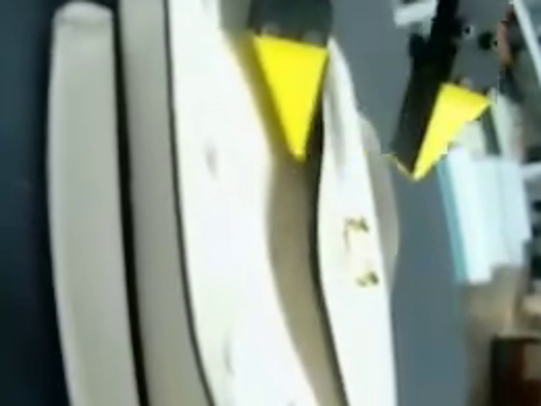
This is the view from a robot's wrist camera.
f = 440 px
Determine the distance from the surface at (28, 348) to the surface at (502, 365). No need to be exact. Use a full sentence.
The surface at (28, 348) and the surface at (502, 365) are 453 cm apart.
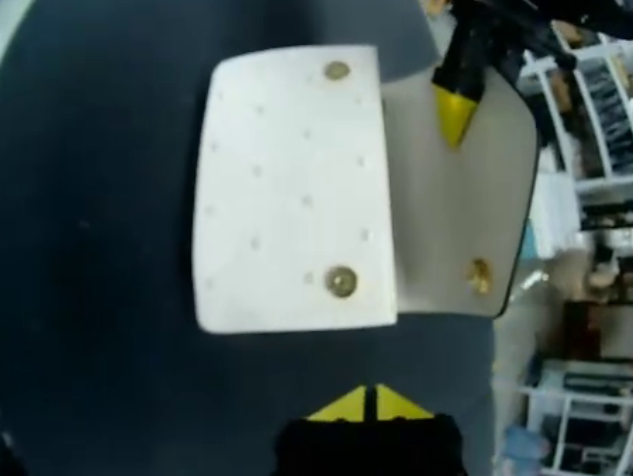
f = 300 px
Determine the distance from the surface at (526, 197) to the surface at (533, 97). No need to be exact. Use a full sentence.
The surface at (526, 197) and the surface at (533, 97) are 312 cm apart.
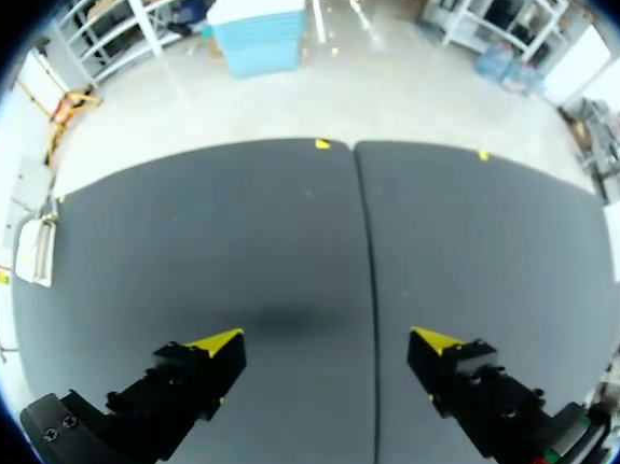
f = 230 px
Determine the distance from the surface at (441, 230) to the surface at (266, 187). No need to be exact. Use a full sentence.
The surface at (441, 230) and the surface at (266, 187) are 22 cm apart.
